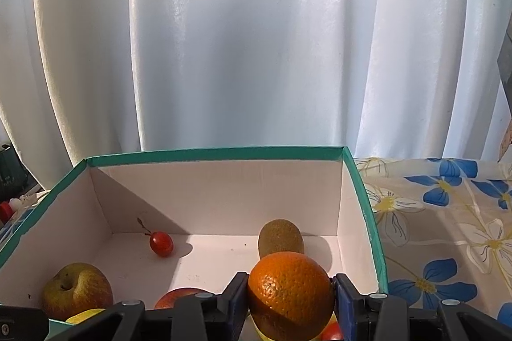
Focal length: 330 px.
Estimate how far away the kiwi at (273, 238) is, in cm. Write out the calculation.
True size ≈ 4.2 cm
Edges: (258, 240), (301, 235)
Apparent size = √((301 − 258)² + (240 − 235)²) = 43 px
Depth = focal length × true size ÷ apparent size = 330 × 4.2 ÷ 43 = 32.2 cm
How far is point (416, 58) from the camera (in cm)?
42.4
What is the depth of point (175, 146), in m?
0.488
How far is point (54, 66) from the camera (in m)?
0.356
